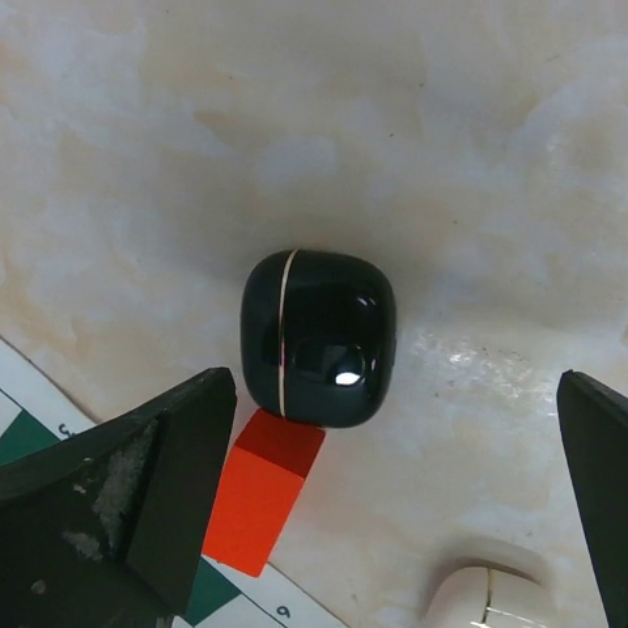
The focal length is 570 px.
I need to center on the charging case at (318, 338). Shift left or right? left
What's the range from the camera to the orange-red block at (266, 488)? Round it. 18 cm
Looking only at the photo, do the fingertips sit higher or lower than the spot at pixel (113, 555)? higher
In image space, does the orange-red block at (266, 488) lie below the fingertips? yes
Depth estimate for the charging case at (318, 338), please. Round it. 15 cm
